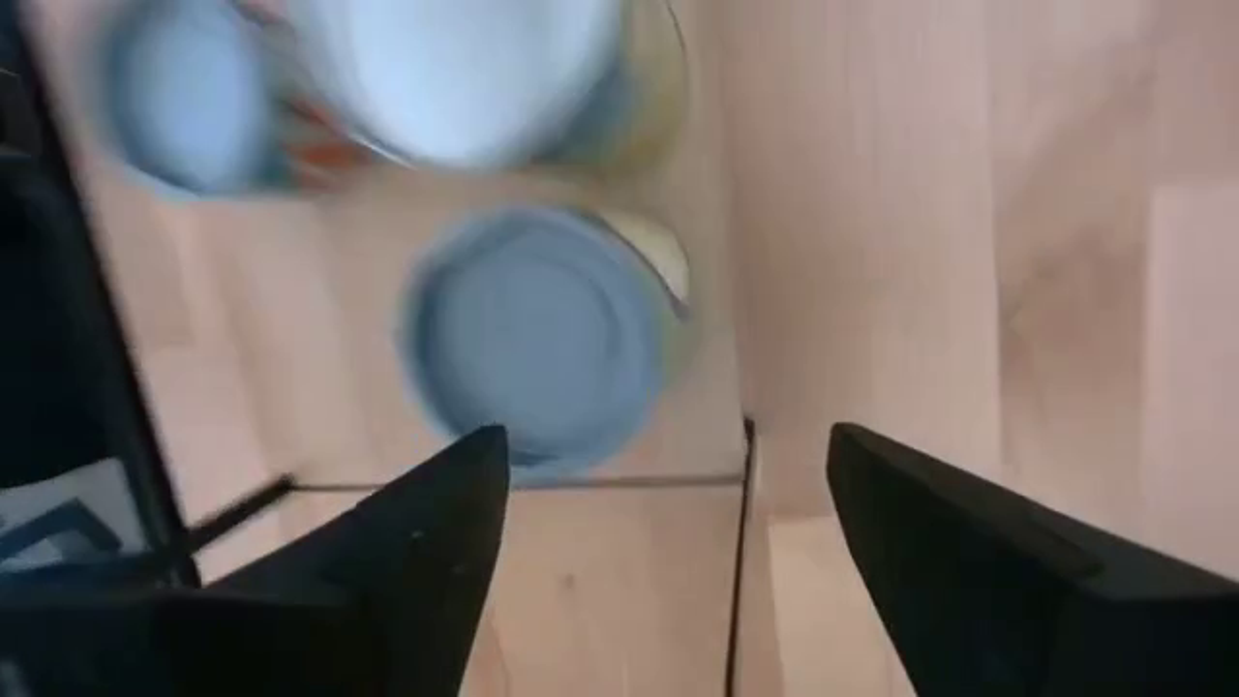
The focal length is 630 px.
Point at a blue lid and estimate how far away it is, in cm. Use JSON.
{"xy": [531, 357], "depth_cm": 14.9}
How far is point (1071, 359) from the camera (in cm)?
23.4
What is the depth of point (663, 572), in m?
0.29
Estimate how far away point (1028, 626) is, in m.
0.06
